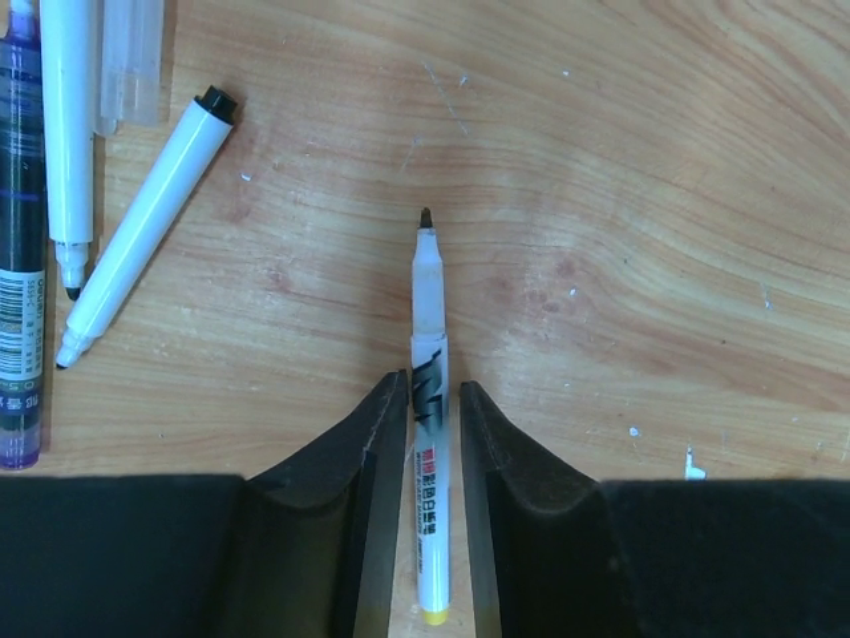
I need the approach-axis distance from the fingertips to the white pen @ x=205, y=125.
Counting only the direction the gripper points, the white pen @ x=205, y=125 is ahead of the jaw tips by 0.028 m.
In this picture, the white pen @ x=205, y=125 is left of the gripper or right?
With the gripper as reference, the white pen @ x=205, y=125 sits to the left.
How distant is the yellow cap @ x=434, y=618 from the gripper fingertips?
Straight-line range from the fingertips to the yellow cap @ x=434, y=618: 0.082 m.
